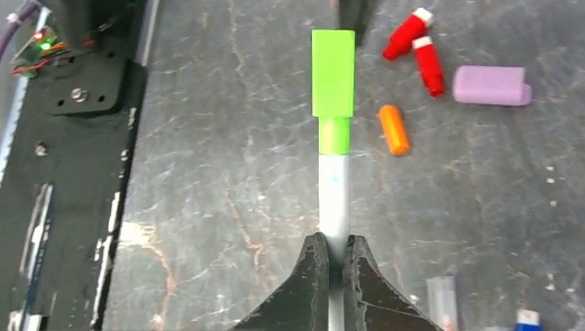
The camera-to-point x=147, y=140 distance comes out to 15.0 inches.
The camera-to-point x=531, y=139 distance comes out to 10.8 inches.
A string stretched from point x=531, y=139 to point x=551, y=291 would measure 3.5 inches.
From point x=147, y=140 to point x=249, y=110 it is 3.3 inches.
